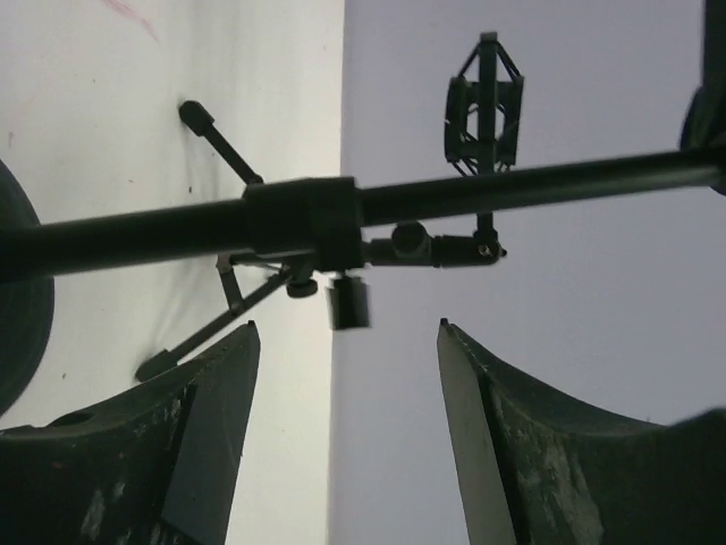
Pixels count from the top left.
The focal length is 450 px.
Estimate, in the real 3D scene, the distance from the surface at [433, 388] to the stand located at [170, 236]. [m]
0.497 m.
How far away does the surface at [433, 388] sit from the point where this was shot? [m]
0.560 m.
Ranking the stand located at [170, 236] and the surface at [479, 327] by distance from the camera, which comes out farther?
The surface at [479, 327].
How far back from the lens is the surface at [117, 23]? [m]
0.244 m.
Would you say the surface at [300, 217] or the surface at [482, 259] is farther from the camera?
The surface at [482, 259].
